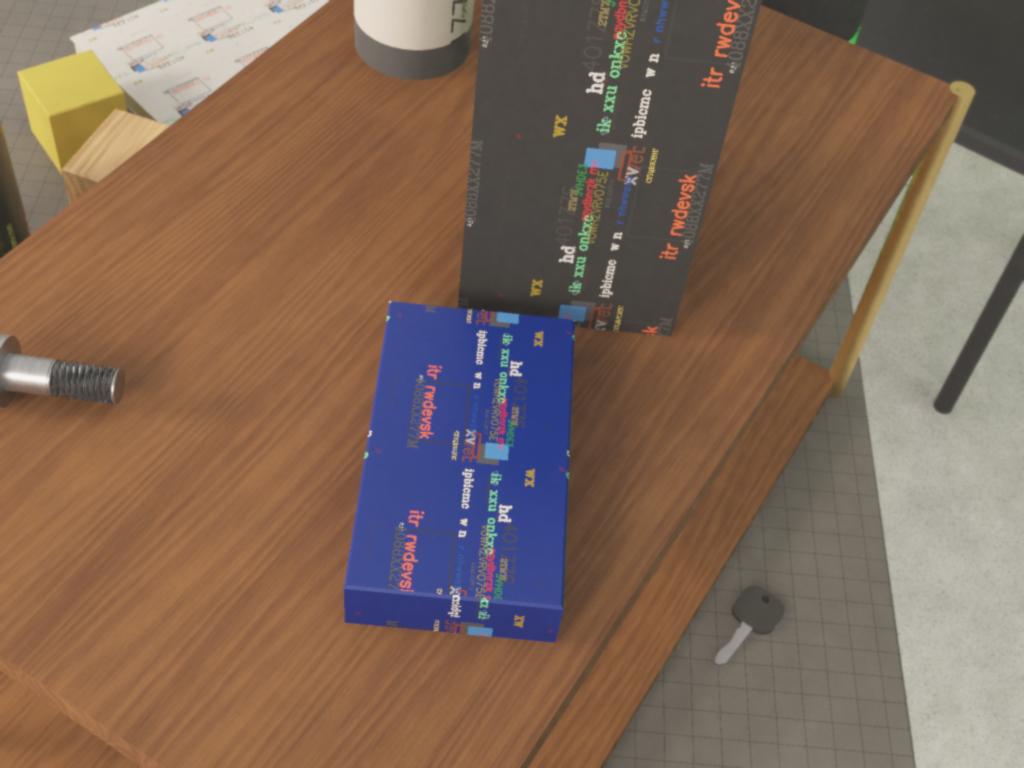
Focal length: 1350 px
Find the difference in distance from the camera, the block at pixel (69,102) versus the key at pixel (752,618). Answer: 12.3 centimetres
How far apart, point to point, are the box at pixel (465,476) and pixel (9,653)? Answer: 13.7 centimetres
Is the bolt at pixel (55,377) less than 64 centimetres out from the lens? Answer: Yes
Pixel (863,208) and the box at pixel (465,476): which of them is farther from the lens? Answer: Pixel (863,208)
